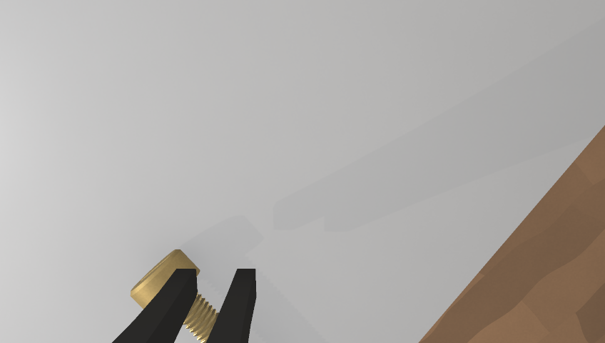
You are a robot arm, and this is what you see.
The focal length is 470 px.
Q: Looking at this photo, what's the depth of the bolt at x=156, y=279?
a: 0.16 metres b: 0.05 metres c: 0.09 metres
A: a
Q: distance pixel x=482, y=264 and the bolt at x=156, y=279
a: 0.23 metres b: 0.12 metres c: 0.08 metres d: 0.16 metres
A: b
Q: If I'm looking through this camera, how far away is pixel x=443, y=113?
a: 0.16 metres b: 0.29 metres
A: a
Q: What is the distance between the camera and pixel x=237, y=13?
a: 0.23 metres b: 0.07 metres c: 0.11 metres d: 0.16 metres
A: d
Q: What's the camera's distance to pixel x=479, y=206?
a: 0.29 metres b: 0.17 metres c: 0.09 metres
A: b
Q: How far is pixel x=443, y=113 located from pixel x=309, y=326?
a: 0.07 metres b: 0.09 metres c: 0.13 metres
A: b
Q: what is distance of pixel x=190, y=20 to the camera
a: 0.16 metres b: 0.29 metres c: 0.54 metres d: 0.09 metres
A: a
